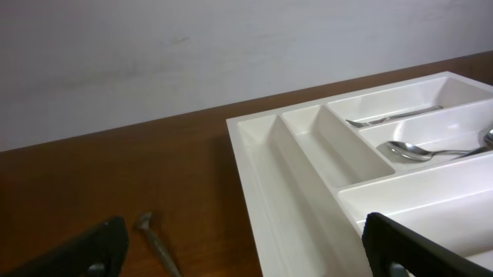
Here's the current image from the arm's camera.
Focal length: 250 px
If I drag the metal spoon seen at (408, 150) straight away from the utensil seen at (142, 222), which way does it move in the image, right or left?
=> right
If the utensil seen at (142, 222) and the metal spoon seen at (408, 150) exchange spots in this image, where does the metal spoon seen at (408, 150) sit relative to the utensil seen at (142, 222), right or left?
=> left
If y counts upward from the bottom of the image, does max(y of the metal spoon seen at (408, 150), y of the utensil seen at (142, 222)) equal the y of the metal spoon seen at (408, 150)?
=> yes
